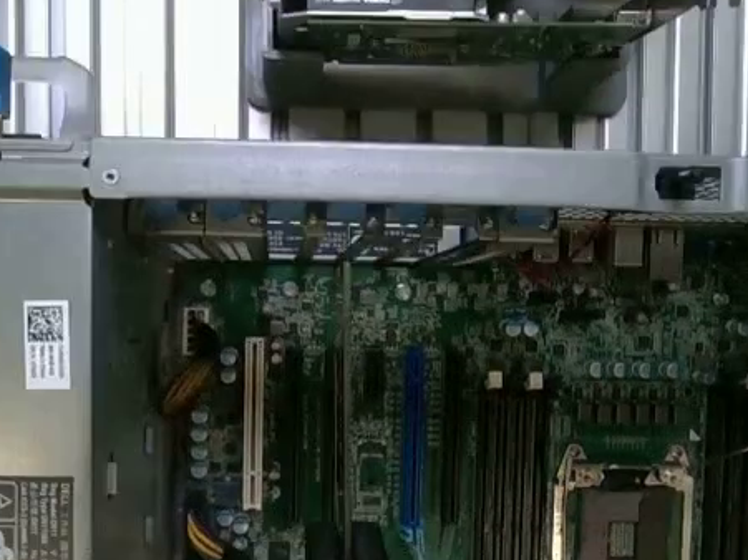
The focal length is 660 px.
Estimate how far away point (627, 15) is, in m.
0.275
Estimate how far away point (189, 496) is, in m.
0.335
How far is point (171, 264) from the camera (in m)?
0.325
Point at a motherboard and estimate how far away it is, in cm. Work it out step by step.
Position in the image: (505, 410)
Edge pixels: (183, 423), (710, 423)
Apparent size = 710 - 183 = 527 px
Physical size ≈ 28.0 cm
Distance = focal length * physical size / apparent size = 660 * 28.0 / 527 = 35.1 cm
